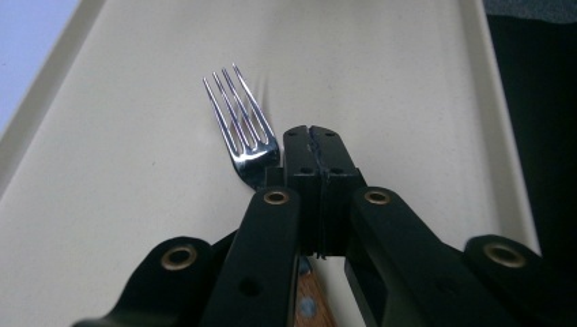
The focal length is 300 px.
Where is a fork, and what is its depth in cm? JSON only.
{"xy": [253, 146], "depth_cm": 13.8}
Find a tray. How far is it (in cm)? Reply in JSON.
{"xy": [373, 70], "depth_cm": 15.0}
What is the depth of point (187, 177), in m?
0.147
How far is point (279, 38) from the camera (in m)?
0.174
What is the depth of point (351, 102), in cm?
14.5
